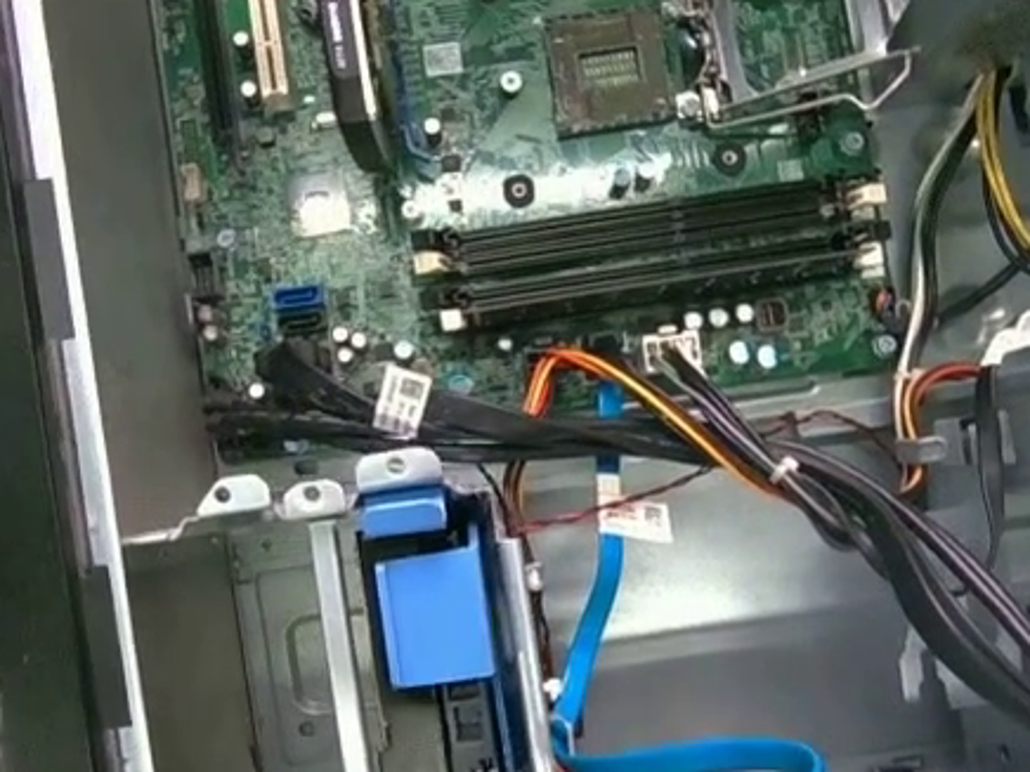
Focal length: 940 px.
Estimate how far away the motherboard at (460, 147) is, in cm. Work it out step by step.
Real span ≈ 25.0 cm
Edge pixels: (173, 147), (875, 147)
Span in the image = 875 - 173 = 702 px
Depth = focal length * real span / span in the image = 940 * 25.0 / 702 = 33.5 cm
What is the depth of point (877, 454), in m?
0.336
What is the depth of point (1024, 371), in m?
0.250
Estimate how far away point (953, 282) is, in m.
0.337
